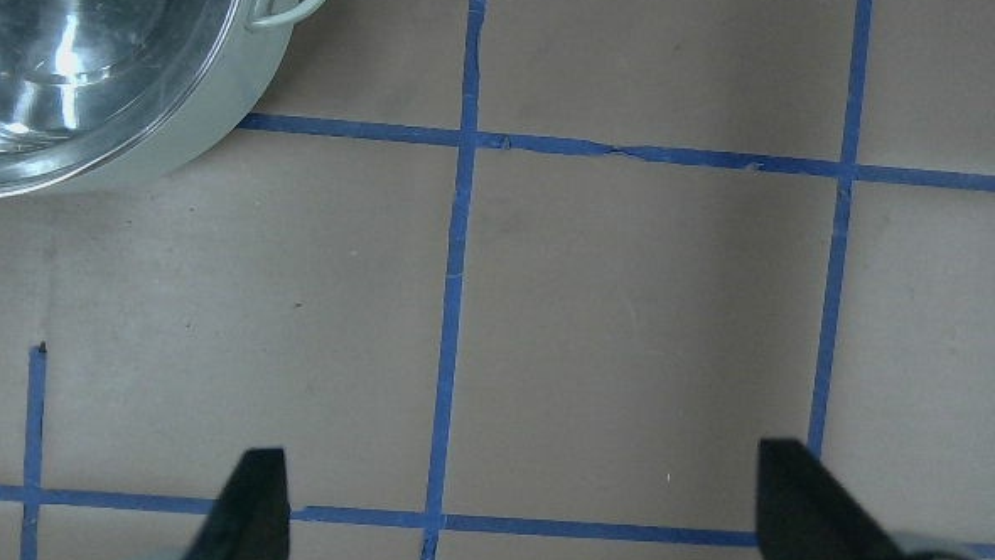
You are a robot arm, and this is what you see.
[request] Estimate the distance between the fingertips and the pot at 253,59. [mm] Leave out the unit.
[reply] 277
